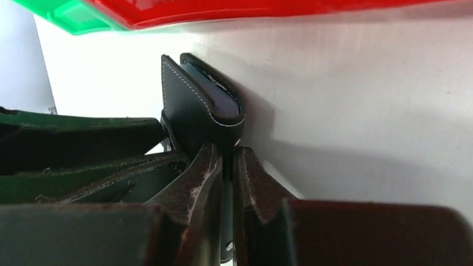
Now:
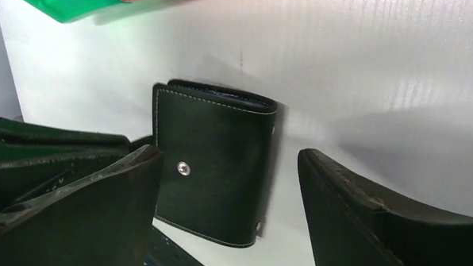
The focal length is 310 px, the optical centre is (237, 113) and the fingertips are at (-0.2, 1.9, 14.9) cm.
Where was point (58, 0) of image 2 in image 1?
[67, 15]
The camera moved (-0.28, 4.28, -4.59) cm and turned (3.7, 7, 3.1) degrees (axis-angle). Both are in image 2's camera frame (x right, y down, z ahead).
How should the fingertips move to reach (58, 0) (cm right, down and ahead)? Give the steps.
In image 1: (67, 15)
Lens distortion: small
Corrected for the turn = (67, 15) rotated by (-3.7, -7, -3.1) degrees = (13, 41)
Shift in x = 13 − 58 = -45 px
Pixels from centre = 13 − 237 = -224 px
Depth = (focal length × move right − pixels from centre × move ahead) / shift = (310 × (-0.28) − (-224) × (-4.59)) / (-45) = (-86.8 − 1028.16) / (-45) = -1114.96 / (-45) = 24.8 cm
Right of the camera ≈ -14.6 cm
Down from the camera ≈ -9.3 cm
Offset = (right, down, depth) − fingertips = (-14.6, -9.3, 24.8) − (-0.2, 1.9, 14.9) = (-14.4, -11.2, 9.9) cm
Between the fingers? no
